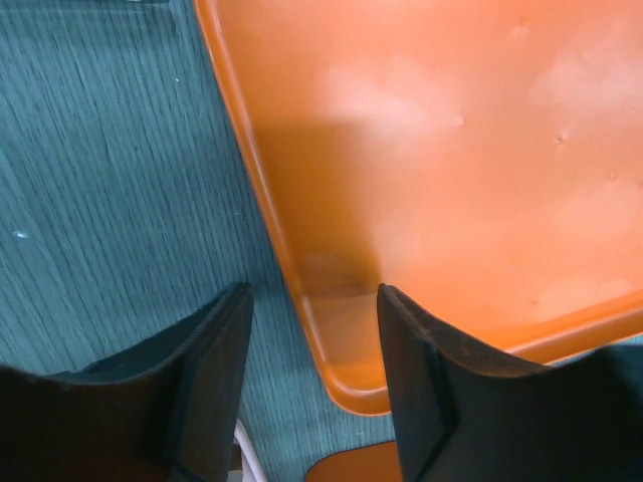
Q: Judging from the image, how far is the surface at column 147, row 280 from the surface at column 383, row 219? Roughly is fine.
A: Best guess: 9 centimetres.
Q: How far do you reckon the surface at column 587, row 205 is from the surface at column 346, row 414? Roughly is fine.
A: Around 14 centimetres, point to point.
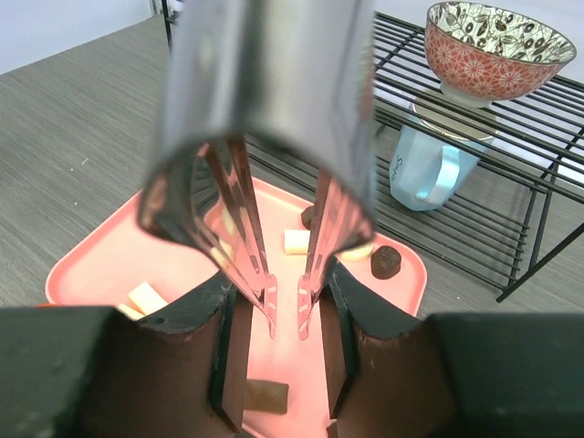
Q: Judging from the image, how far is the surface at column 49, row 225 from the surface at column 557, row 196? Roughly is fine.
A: Best guess: 60 centimetres.
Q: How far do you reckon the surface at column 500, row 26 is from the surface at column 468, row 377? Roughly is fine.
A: Around 39 centimetres, point to point.
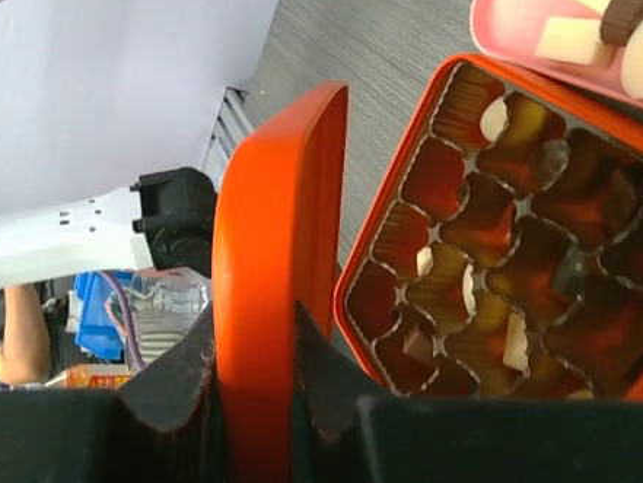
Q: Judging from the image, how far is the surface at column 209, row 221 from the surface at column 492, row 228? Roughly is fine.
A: Best guess: 25 centimetres.
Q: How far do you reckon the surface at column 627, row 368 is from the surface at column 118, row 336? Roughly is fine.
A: Around 93 centimetres, point to point.
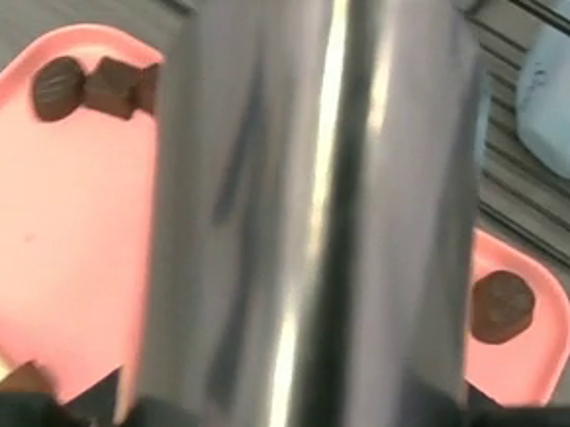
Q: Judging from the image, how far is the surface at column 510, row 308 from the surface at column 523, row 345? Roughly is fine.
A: Best guess: 2 centimetres.
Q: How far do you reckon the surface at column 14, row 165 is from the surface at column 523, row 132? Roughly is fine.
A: Around 25 centimetres, point to point.
